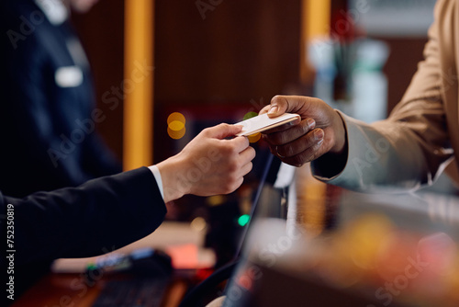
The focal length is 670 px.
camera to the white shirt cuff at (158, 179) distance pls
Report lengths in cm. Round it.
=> That's 92 cm.
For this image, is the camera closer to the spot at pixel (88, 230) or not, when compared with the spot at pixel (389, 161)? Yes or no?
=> Yes.
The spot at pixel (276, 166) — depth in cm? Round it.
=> Roughly 104 cm.
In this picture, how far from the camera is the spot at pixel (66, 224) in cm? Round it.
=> 91 cm.
